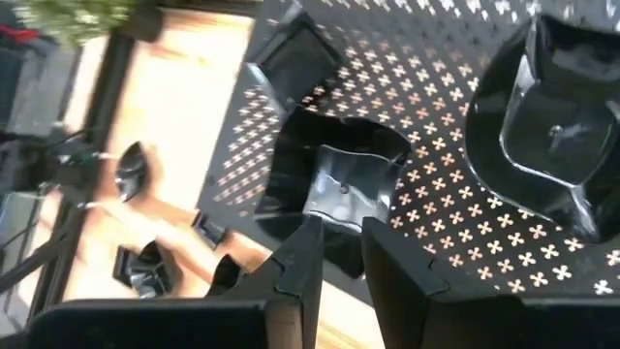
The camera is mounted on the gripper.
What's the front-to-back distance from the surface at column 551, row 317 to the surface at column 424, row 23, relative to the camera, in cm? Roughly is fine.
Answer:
~17 cm
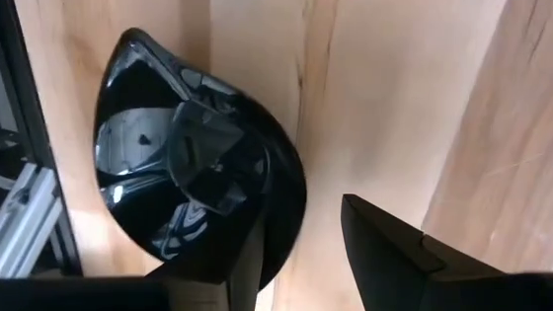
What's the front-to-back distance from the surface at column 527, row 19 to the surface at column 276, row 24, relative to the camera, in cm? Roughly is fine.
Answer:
~2 cm
